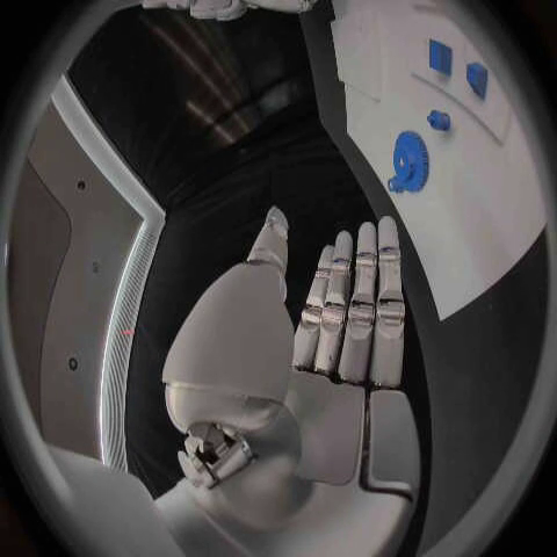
closer one (pixel (203, 223), pixel (382, 183)): Pixel (382, 183).
pixel (385, 125) to pixel (152, 159) straight line: 1703 millimeters.
pixel (385, 125) distance to camera: 157 millimeters.
more distant: pixel (382, 188) or pixel (152, 159): Pixel (152, 159).
range pixel (360, 172) to pixel (382, 183): 109 millimeters.
depth at pixel (173, 170): 1135 millimeters.
range to pixel (360, 172): 316 millimeters.
